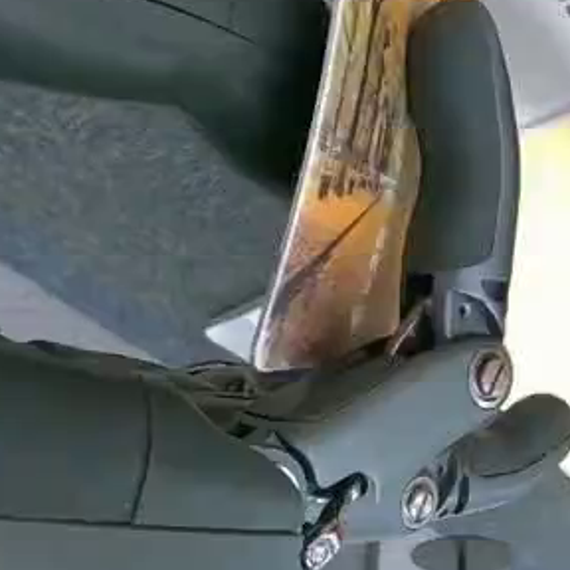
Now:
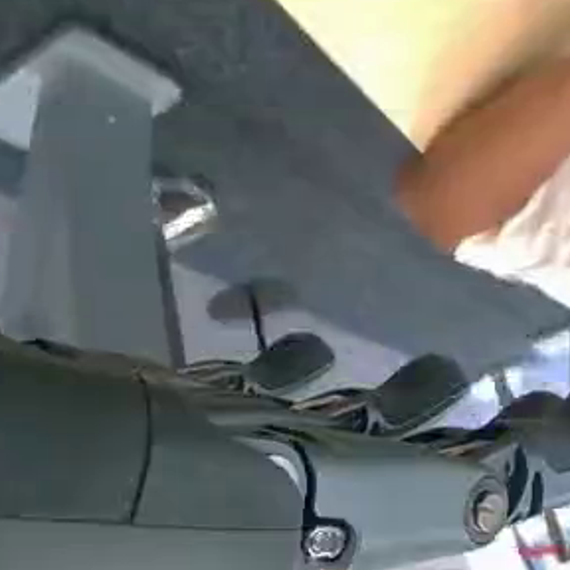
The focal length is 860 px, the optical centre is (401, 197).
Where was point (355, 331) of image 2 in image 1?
out of view
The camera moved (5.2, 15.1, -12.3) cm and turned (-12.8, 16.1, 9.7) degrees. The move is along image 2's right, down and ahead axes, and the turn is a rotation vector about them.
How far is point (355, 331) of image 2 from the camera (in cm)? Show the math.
Match in image 1: out of view, so can't triangulate
Depth by eye ≈ 308.9 cm
